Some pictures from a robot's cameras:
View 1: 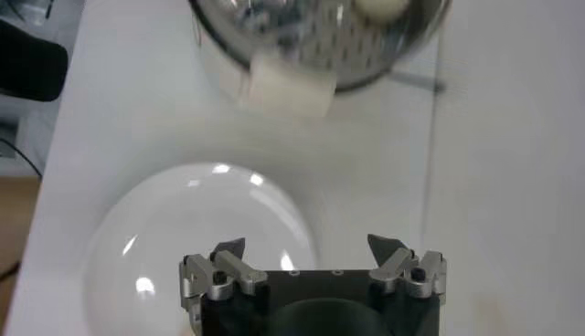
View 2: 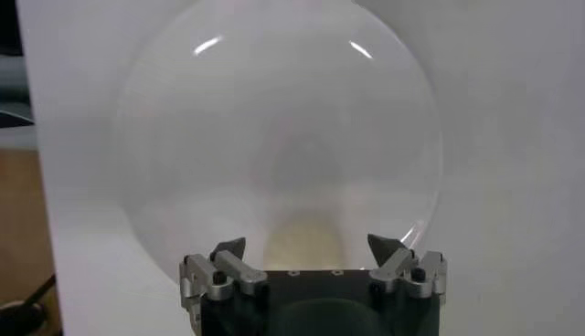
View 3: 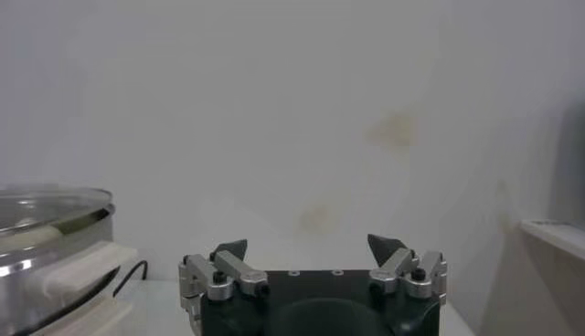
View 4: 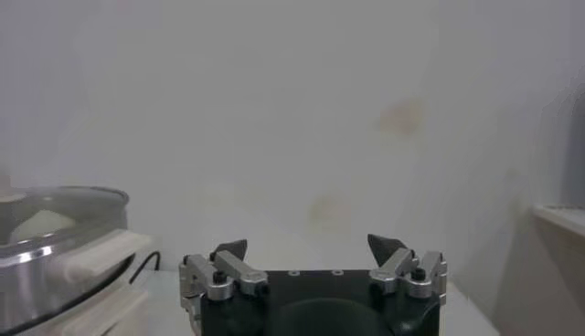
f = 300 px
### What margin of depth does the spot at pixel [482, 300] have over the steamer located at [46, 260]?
approx. 36.3 centimetres

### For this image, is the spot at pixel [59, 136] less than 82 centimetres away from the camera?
yes

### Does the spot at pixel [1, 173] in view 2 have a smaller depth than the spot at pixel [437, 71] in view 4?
no

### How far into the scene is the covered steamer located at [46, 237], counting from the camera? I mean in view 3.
approx. 26.8 centimetres

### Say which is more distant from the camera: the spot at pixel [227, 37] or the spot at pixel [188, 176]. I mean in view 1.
the spot at pixel [188, 176]

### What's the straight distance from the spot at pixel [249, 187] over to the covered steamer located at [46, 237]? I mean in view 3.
approx. 34.5 centimetres

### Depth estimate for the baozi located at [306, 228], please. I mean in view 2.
approx. 31.2 centimetres

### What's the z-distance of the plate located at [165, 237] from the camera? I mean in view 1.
approx. 42.2 centimetres

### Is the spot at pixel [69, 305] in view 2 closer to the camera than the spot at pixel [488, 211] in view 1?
yes

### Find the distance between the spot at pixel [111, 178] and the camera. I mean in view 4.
approx. 62.0 centimetres

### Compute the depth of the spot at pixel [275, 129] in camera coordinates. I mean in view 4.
approx. 56.6 centimetres

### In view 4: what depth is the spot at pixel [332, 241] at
approx. 60.7 centimetres

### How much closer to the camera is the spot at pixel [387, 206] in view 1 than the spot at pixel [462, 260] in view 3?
8.1 centimetres

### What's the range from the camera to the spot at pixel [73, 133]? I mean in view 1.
approx. 40.7 centimetres

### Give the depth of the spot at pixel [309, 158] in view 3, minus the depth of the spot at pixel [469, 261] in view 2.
23.5 centimetres

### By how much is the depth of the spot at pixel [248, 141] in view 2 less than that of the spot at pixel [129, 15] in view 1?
13.8 centimetres

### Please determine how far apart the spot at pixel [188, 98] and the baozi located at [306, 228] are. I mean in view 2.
approx. 17.4 centimetres

